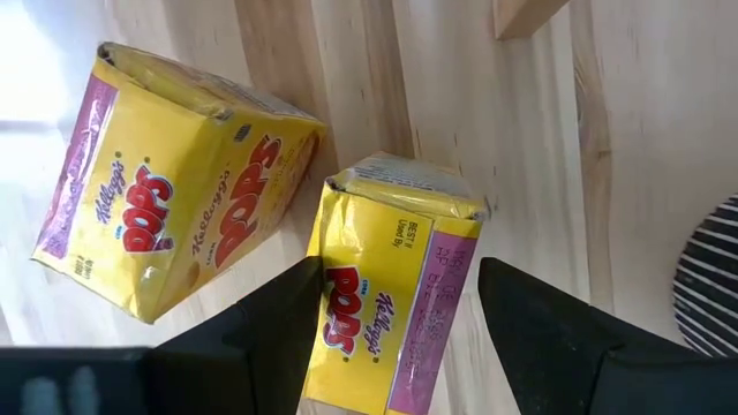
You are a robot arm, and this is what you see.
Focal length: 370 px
What distance separates point (522, 75) from the camera?
Approximately 20.2 centimeters.

How far is point (536, 63) away from point (158, 149)?
Approximately 18.8 centimeters.

Who is nearer to the camera, point (497, 256) or point (158, 149)?
Point (158, 149).

